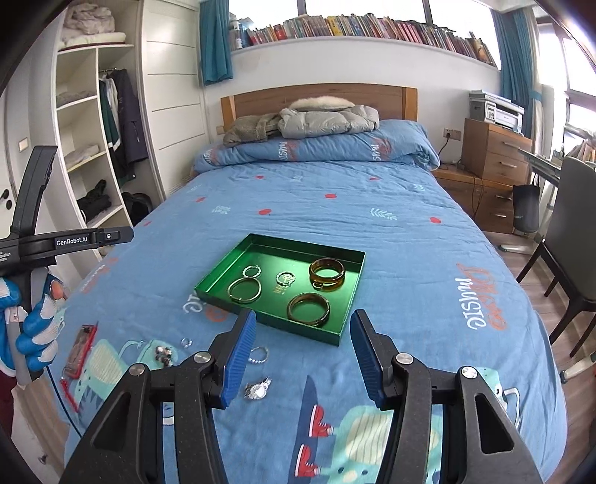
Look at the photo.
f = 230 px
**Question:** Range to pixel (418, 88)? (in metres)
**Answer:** 1.266 m

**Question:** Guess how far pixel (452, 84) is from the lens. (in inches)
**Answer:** 45.5 in

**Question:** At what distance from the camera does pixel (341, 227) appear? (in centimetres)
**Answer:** 65.0 cm

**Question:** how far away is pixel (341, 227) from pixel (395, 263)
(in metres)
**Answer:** 0.205 m

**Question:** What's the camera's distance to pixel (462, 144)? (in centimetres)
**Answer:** 143.7 cm

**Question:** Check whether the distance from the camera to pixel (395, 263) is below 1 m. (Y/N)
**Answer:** Y

